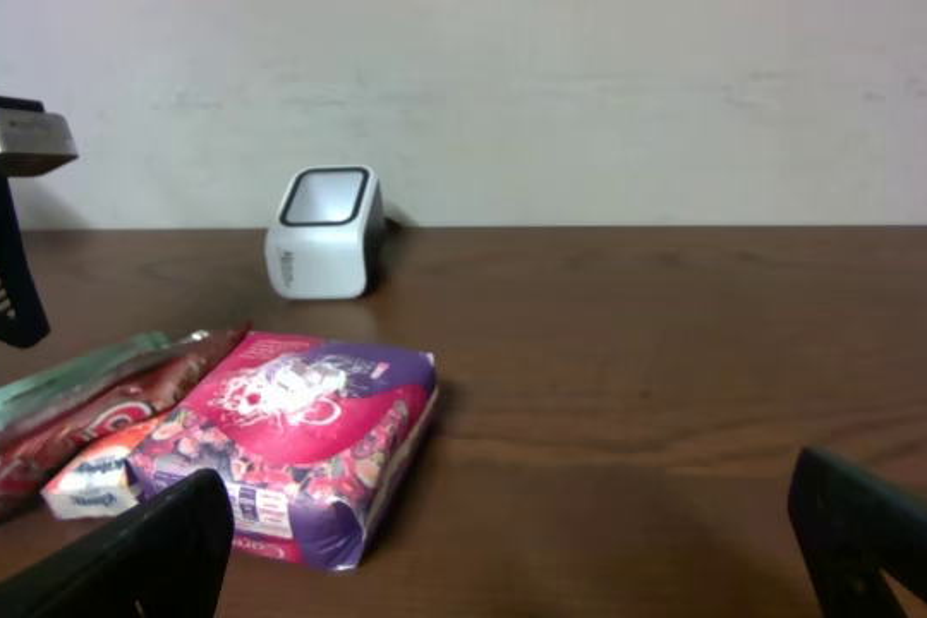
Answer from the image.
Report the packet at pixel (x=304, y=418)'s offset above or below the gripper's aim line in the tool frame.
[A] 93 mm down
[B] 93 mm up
A
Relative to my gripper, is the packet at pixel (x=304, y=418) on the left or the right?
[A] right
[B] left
B
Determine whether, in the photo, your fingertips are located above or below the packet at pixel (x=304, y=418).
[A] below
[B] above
A
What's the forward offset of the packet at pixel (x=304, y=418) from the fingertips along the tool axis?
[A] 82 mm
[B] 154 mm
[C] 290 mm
B
